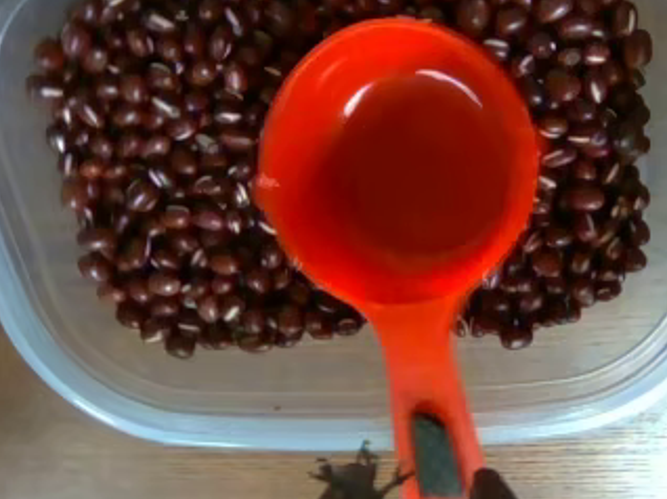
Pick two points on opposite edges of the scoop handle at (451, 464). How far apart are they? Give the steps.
Real span ≈ 1.6 cm
Edges: (406, 471), (481, 460)
Span in the image = √((481 - 406)² + (471 - 460)²) = 76 px
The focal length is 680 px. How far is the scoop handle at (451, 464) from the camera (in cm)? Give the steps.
Depth = focal length × real span / span in the image = 680 × 1.6 / 76 = 14.3 cm
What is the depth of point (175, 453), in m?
0.258
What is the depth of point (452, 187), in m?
0.151
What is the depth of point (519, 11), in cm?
14.0
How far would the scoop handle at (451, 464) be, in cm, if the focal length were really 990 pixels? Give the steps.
Depth = focal length × real span / span in the image = 990 × 1.6 / 76 = 20.8 cm
